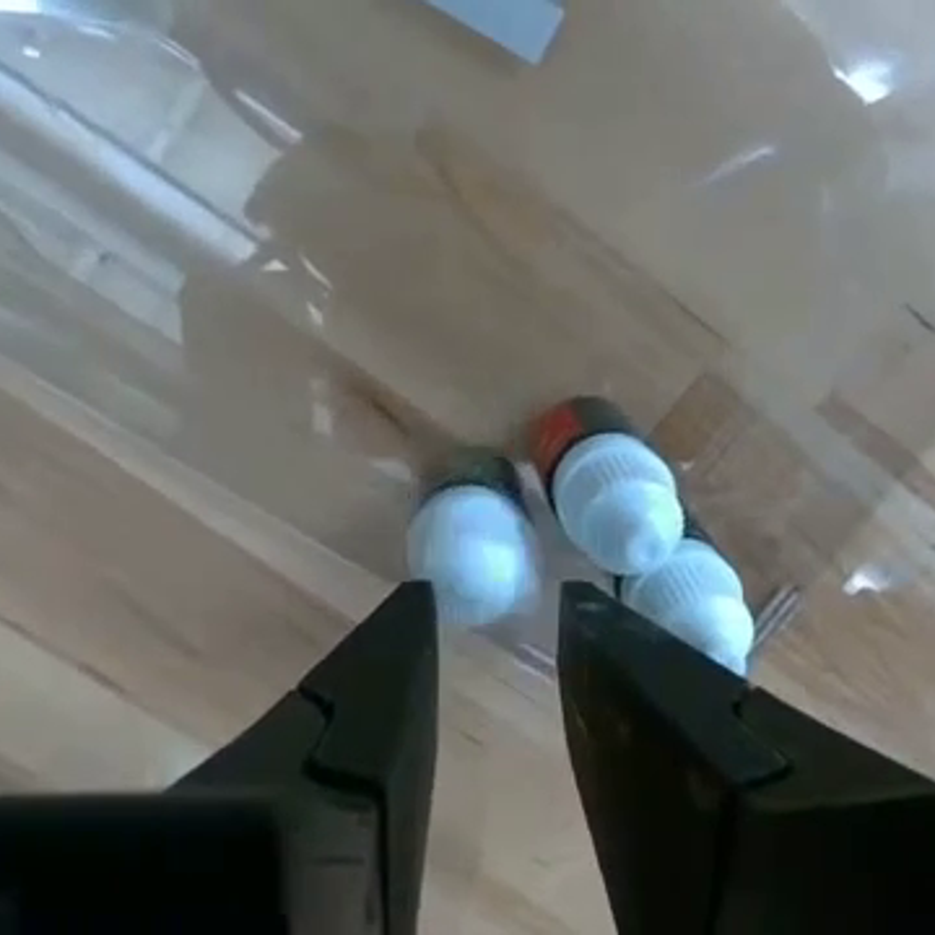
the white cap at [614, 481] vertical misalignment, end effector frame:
12 mm up
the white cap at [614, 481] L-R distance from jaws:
17 mm right
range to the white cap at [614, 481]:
121 mm
